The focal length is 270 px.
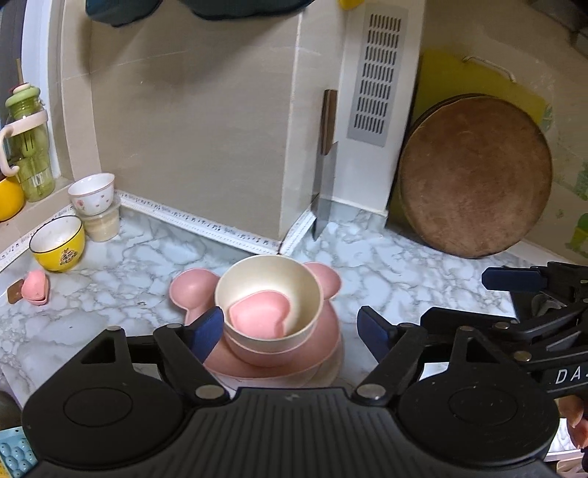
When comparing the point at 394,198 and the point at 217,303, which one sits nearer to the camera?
the point at 217,303

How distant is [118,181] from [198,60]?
0.349 m

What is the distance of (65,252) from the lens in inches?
14.54

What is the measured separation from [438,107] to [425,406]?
52.3cm

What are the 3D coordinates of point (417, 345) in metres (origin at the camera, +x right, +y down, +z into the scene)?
(0.042, 0.033, 0.080)

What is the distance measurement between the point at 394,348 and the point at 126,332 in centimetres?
38.7

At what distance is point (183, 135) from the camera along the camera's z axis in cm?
38.7

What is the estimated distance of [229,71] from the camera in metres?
0.305

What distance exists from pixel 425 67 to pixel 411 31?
0.121 metres

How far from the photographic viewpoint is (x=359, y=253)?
0.549 meters

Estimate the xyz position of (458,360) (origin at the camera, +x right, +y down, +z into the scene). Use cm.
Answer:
(5.0, 3.4, 6.5)

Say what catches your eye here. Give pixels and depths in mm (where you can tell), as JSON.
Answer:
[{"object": "yellow bowl", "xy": [57, 242]}, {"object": "round wooden board", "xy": [474, 187], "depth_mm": 467}, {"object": "tub", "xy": [103, 225], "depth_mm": 479}, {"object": "cream bowl", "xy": [268, 279], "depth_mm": 324}, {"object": "small pink heart-shaped dish", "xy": [261, 316], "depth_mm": 308}, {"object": "pink bear-eared plate", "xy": [191, 290], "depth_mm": 357}]

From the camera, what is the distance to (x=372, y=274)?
1.643 feet

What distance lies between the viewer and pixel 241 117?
33.8 centimetres

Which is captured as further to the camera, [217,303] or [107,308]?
[107,308]

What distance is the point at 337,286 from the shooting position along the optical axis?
386 millimetres

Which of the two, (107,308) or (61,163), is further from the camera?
(61,163)

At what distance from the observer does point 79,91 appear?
38.3cm
